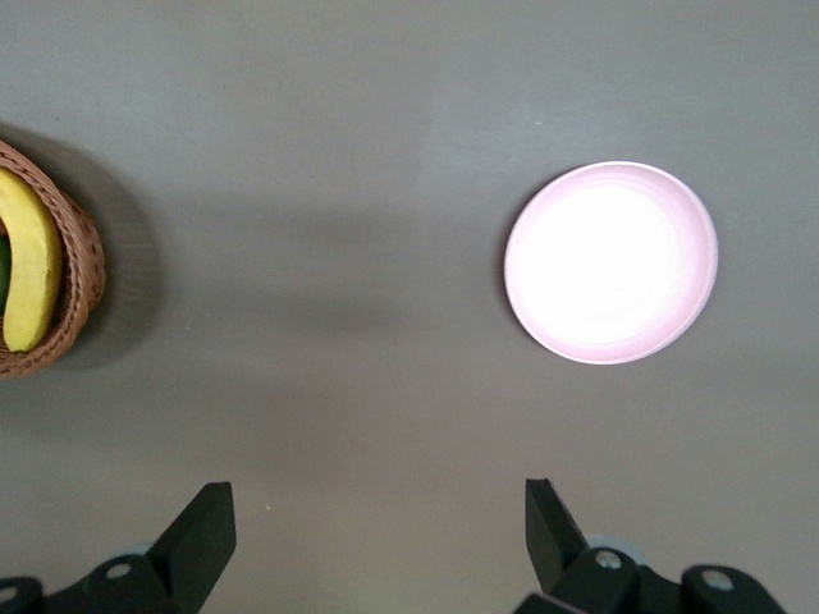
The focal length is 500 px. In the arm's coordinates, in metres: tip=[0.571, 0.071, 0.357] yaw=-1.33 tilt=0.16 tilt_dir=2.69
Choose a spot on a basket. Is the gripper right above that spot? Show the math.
Basket: pixel (83, 256)
Spot straight below the gripper: (433, 285)
Gap right in the image: about -0.328 m
Gap up in the image: about 0.041 m
Image right, in the arm's axes = (cos(yaw), sin(yaw)) = (cos(-1.33), sin(-1.33)) = (0.238, -0.971)
Image up, in the arm's axes = (-sin(yaw), cos(yaw)) = (0.971, 0.238)
Move = gap right * image right + gap up * image up = -0.328 * (0.238, -0.971) + 0.041 * (0.971, 0.238) = (-0.038, 0.328) m
Target = tip + move = (0.571, 0.071) + (-0.038, 0.328) = (0.533, 0.399) m
Distance to move = sqrt((-0.038)^2 + 0.328^2) = 0.330 m
Lined up (within 0.02 m)? 0.330 >= 0.02, so no
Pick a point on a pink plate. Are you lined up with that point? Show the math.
Pink plate: pixel (612, 246)
Spot straight below the gripper: (433, 285)
Gap right in the image: about 0.176 m
Gap up in the image: about 0.040 m
Image right, in the arm's axes = (cos(yaw), sin(yaw)) = (cos(-1.33), sin(-1.33)) = (0.238, -0.971)
Image up, in the arm's axes = (-sin(yaw), cos(yaw)) = (0.971, 0.238)
Move = gap right * image right + gap up * image up = 0.176 * (0.238, -0.971) + 0.040 * (0.971, 0.238) = (0.081, -0.161) m
Target = tip + move = (0.571, 0.071) + (0.081, -0.161) = (0.652, -0.090) m
Distance to move = sqrt(0.081^2 + (-0.161)^2) = 0.180 m
Lined up (within 0.02 m)? 0.180 >= 0.02, so no
